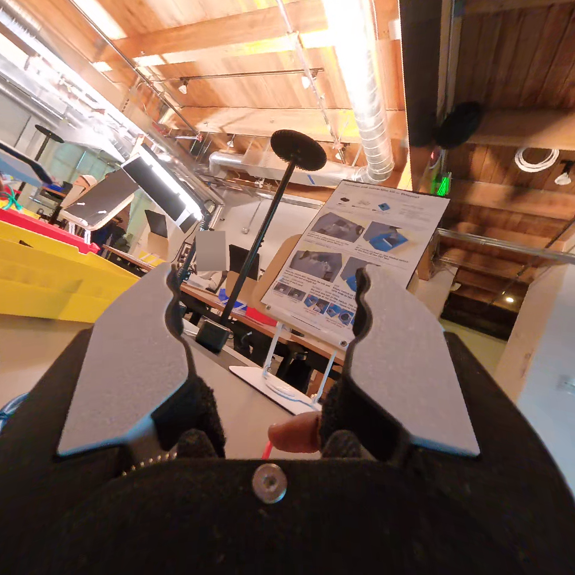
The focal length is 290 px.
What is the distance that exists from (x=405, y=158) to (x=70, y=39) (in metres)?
4.91

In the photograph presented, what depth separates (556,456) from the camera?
3599 mm

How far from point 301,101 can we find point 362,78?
1921mm

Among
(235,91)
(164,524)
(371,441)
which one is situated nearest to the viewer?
(164,524)

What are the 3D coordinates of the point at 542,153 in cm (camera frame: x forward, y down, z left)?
(302.4, -131.4, -247.9)

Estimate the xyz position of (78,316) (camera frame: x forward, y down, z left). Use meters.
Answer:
(0.483, 0.050, 0.360)

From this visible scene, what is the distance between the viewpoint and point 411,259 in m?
0.66

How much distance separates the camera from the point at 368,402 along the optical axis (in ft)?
0.23

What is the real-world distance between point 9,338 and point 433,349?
18.09 inches

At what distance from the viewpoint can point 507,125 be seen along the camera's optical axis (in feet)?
9.27

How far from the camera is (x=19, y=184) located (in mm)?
3807

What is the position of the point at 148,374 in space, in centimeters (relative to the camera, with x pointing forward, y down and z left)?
(7.2, 2.2, 3.5)

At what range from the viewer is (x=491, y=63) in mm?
2537

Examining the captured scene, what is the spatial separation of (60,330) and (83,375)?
46.5 centimetres

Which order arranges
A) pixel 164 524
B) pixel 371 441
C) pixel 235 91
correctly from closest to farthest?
1. pixel 164 524
2. pixel 371 441
3. pixel 235 91

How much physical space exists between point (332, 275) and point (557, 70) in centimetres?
312.7

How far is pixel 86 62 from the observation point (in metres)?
3.74

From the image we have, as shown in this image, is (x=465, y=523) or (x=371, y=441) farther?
(x=371, y=441)

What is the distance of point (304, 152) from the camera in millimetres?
1950

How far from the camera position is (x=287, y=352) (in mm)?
2297

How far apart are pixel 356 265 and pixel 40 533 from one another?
67.3cm
